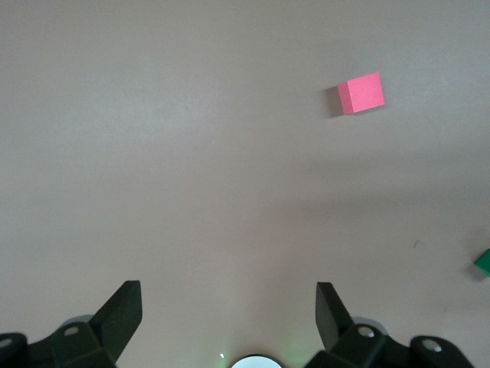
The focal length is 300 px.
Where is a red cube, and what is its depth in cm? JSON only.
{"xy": [361, 93], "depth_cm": 54.1}
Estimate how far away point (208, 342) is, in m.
0.704
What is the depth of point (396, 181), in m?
0.629
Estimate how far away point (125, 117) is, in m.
0.609
